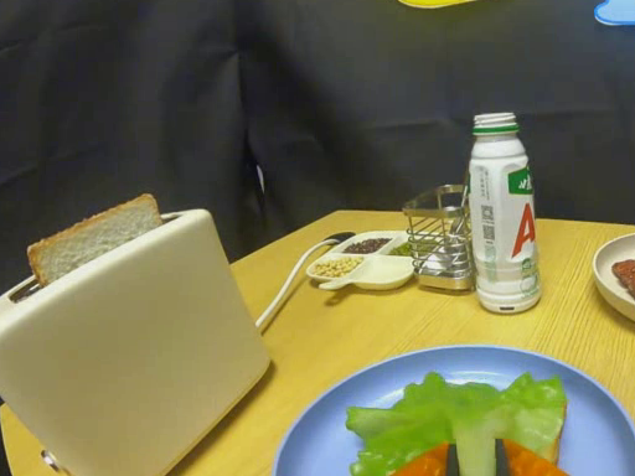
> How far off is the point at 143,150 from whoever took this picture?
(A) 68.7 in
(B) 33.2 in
(B)
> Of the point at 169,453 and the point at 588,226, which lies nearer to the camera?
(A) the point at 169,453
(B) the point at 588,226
(A)
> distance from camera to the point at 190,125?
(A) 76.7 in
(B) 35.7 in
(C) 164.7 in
(B)
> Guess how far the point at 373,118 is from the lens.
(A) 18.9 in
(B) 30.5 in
(B)
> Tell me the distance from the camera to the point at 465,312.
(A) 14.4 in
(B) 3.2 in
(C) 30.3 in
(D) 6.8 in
(A)
